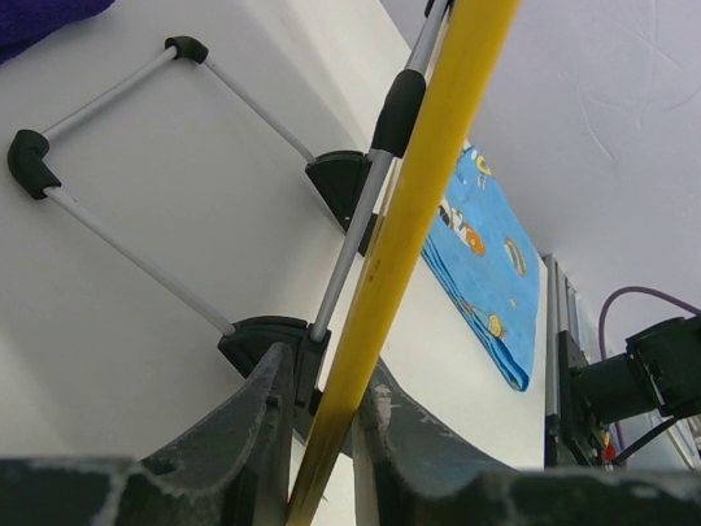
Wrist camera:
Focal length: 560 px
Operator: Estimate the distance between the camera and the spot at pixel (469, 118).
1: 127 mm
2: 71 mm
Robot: 2: 71 mm
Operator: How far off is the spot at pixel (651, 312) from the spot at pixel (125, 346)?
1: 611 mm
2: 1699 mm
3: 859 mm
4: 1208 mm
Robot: 3: 859 mm
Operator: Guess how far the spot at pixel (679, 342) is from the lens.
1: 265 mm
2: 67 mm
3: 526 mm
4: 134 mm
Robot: 3: 526 mm
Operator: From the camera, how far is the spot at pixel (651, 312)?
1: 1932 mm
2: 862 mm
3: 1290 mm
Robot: 2: 862 mm
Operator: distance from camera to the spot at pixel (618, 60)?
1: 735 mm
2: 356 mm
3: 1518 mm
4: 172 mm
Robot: 1: 735 mm
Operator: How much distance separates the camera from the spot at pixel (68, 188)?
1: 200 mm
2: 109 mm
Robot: 1: 200 mm
